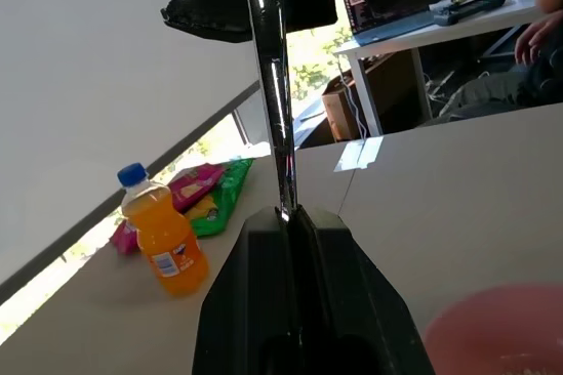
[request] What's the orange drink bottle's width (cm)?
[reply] 5.9 centimetres
